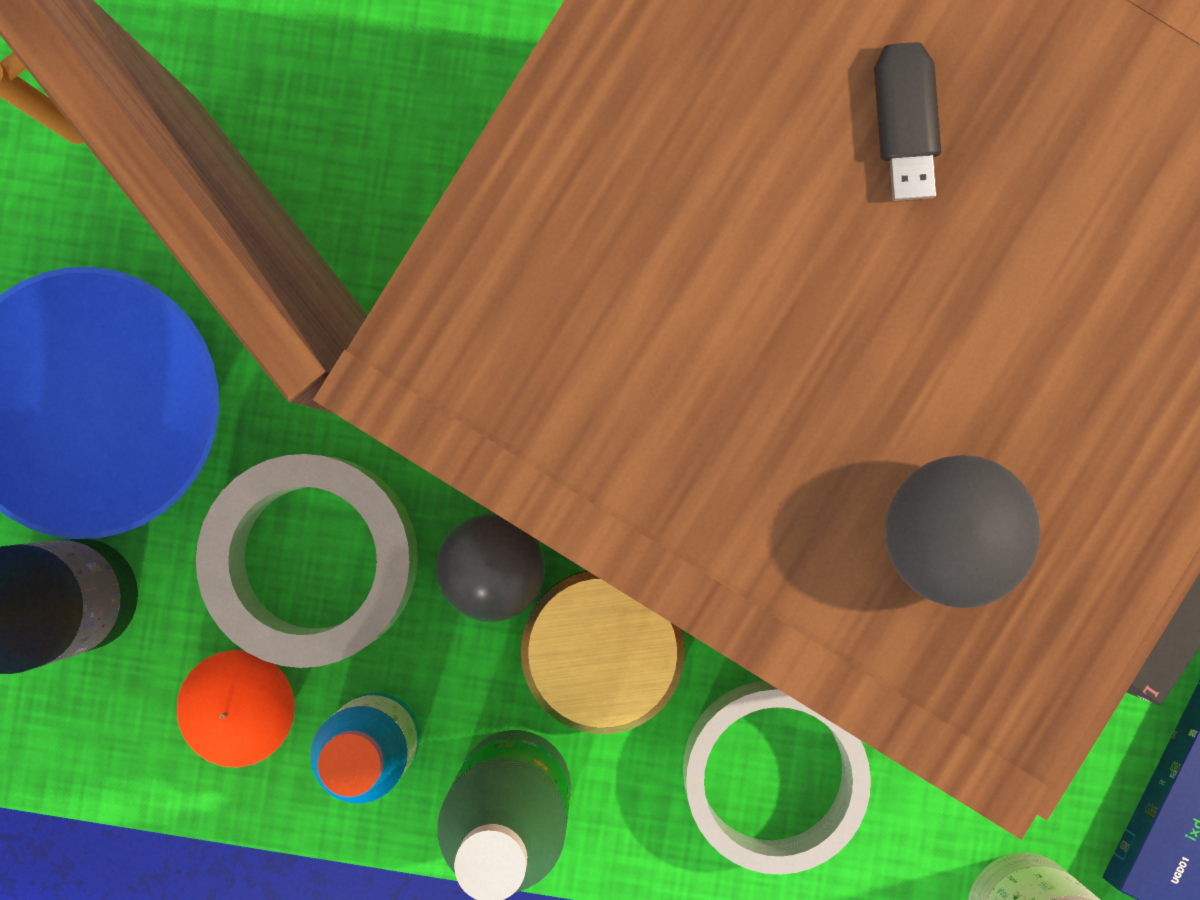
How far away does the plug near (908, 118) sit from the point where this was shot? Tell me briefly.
Looks like 23 inches.

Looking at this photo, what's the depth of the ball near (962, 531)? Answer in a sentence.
That's 22 inches.

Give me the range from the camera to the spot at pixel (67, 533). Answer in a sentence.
I'd say 42 inches.

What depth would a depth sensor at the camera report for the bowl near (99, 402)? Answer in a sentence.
The bowl near (99, 402) sits about 43 inches away.

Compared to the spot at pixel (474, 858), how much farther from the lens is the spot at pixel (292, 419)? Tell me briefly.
Around 9 inches deeper.

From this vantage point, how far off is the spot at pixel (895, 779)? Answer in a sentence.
I'd estimate 43 inches.

